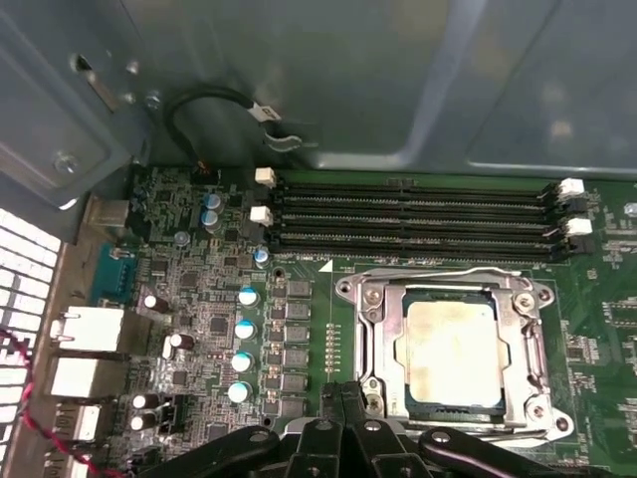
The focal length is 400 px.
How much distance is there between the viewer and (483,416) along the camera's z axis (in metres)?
0.164

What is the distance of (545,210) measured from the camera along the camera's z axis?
0.194 m

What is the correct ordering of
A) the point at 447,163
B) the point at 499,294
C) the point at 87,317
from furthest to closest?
the point at 447,163 > the point at 499,294 > the point at 87,317

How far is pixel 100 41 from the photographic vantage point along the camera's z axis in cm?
13.0

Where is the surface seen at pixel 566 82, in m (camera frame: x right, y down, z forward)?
(0.092, -0.059, 0.144)

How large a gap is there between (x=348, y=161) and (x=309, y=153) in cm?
2.1

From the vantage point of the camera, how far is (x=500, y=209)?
0.197 meters

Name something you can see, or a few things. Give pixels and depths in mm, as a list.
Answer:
- cpu (449, 346): 171 mm
- socket (369, 350): 174 mm

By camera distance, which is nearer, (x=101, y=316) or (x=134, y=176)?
(x=101, y=316)

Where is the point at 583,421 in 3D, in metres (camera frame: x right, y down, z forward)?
(0.115, 0.077, 0.168)

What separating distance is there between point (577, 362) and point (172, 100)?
20.7cm

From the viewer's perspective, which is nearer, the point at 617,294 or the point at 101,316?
the point at 101,316

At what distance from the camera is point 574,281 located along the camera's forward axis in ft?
0.616

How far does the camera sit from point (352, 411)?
127 mm

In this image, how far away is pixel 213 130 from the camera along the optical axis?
0.586 feet

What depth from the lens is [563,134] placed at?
0.570 ft

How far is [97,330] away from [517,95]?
0.188 meters

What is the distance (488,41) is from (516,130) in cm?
5.7
